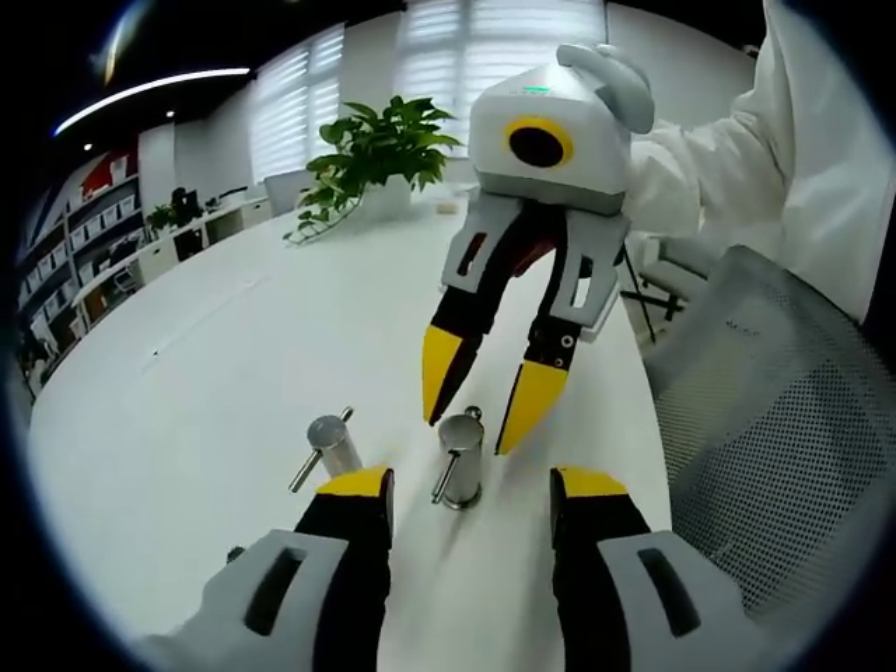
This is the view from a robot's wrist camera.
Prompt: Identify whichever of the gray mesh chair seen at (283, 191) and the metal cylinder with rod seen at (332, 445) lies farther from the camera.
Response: The gray mesh chair

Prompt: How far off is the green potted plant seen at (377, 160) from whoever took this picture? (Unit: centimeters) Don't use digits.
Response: Sixty centimetres

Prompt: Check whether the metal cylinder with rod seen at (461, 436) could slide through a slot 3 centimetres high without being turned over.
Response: No

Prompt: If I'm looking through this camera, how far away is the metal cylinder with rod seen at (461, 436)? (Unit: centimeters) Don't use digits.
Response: Twelve centimetres

